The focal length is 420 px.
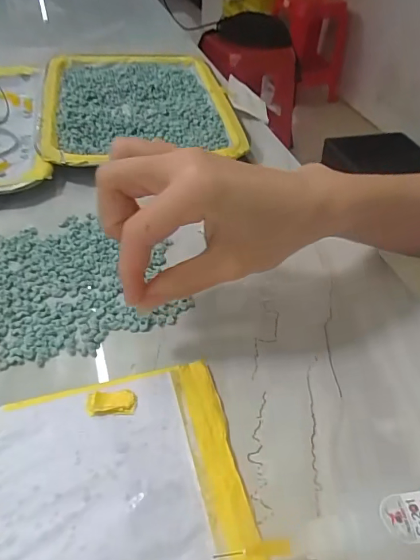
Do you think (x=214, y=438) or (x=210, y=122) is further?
(x=210, y=122)

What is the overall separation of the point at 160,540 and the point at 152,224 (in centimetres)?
13.8

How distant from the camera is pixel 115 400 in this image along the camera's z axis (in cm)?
21.8

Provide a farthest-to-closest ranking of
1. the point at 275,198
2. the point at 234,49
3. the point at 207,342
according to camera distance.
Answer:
the point at 234,49
the point at 207,342
the point at 275,198

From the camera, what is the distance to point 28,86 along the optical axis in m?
0.53

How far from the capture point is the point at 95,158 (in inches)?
14.36

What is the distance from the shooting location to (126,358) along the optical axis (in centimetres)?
24.5

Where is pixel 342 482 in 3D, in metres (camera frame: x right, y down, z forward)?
(0.064, 0.098, 0.198)

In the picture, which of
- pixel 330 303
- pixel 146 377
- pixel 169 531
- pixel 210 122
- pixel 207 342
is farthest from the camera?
pixel 210 122

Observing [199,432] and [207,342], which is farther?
[207,342]

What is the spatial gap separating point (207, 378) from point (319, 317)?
0.09m

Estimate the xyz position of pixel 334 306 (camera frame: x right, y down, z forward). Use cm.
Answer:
(8.4, 1.8, 28.4)

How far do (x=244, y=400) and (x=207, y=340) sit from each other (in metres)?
0.04

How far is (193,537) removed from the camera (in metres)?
0.18

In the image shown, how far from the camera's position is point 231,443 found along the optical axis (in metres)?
0.21

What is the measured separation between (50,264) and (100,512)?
0.17 meters

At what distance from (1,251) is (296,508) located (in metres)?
0.25

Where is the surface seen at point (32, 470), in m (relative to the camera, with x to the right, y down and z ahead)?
(-0.082, 0.088, 0.194)

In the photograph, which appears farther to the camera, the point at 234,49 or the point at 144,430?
the point at 234,49

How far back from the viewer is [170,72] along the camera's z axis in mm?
532

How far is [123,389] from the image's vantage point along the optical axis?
0.735ft

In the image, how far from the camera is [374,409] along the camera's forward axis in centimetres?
22.9

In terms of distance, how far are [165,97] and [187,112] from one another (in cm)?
6.3
